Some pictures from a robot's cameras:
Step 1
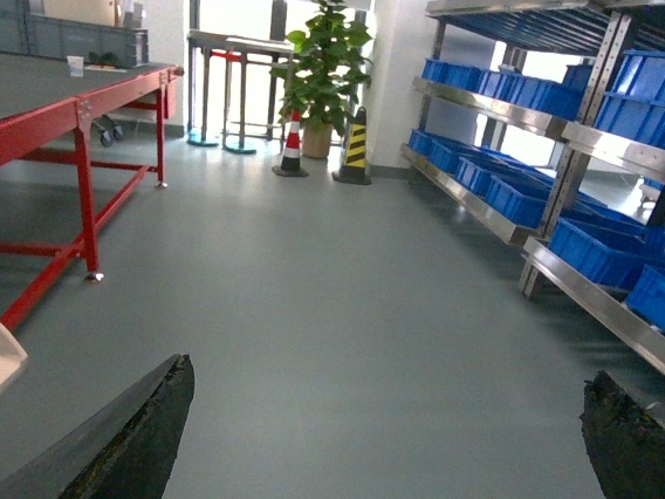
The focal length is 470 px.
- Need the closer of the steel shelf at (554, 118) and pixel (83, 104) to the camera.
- pixel (83, 104)
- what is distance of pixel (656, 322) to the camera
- ~174 centimeters
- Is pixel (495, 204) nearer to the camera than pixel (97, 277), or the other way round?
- pixel (97, 277)
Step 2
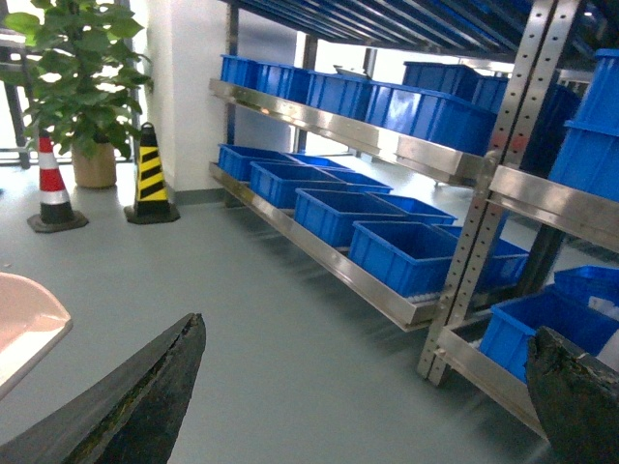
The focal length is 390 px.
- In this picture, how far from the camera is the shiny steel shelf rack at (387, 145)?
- ~138 centimeters
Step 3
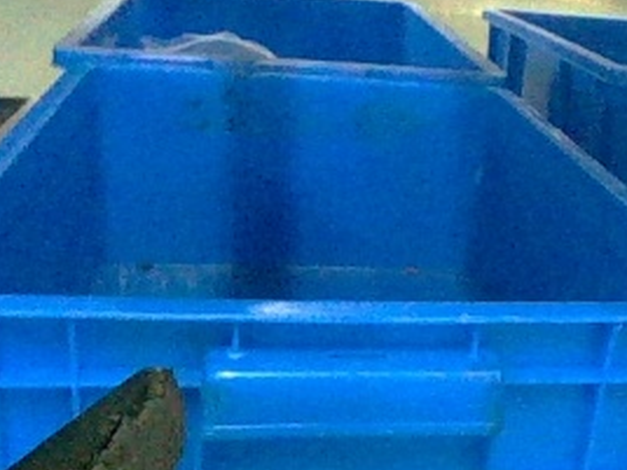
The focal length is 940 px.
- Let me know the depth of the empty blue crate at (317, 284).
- ~76 centimeters
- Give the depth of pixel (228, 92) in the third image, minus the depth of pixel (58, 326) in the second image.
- 46 centimeters
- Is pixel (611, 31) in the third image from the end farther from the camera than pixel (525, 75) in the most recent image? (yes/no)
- yes
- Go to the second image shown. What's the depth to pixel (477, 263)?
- ~132 centimeters
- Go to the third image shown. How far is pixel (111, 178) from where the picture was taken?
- ~74 centimeters
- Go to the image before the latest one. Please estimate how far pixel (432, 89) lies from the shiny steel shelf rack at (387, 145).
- ~68 centimeters
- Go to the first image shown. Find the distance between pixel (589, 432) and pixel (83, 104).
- ~209 centimeters
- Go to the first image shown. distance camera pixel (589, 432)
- ~10 centimeters
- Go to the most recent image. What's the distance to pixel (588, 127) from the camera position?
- ~83 centimeters
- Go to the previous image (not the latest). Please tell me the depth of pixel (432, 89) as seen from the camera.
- ~185 centimeters
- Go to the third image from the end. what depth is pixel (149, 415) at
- ~8 centimeters
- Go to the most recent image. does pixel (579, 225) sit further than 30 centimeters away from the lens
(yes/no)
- yes
